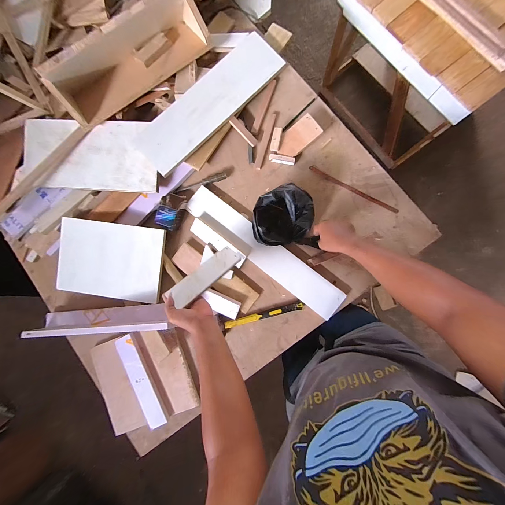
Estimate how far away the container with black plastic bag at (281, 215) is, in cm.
65.2
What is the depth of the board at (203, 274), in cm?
57.8
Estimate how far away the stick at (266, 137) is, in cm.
74.6
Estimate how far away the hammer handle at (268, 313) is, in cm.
69.5
